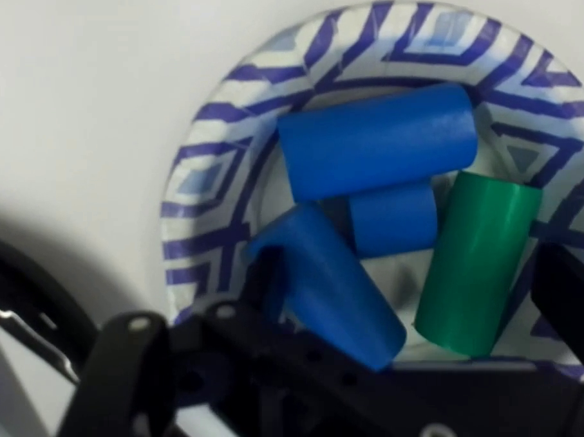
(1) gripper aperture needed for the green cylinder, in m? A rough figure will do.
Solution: around 0.03 meters
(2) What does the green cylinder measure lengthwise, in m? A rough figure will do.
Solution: around 0.06 meters
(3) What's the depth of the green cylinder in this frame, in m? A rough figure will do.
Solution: around 0.16 meters
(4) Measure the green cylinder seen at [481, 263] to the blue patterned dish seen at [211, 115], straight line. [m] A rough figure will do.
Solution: around 0.10 meters
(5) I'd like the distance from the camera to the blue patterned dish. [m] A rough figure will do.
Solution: around 0.14 meters
